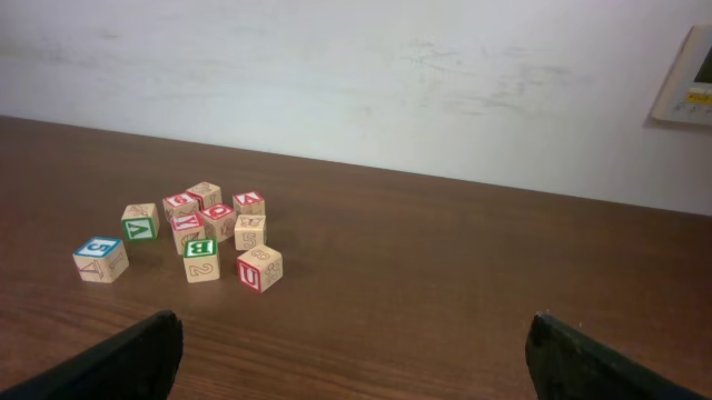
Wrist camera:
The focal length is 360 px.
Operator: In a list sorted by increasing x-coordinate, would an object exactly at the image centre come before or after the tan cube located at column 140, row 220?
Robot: after
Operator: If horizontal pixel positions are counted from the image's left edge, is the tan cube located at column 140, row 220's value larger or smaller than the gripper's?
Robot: smaller
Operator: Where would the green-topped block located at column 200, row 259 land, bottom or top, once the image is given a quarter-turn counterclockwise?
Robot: bottom
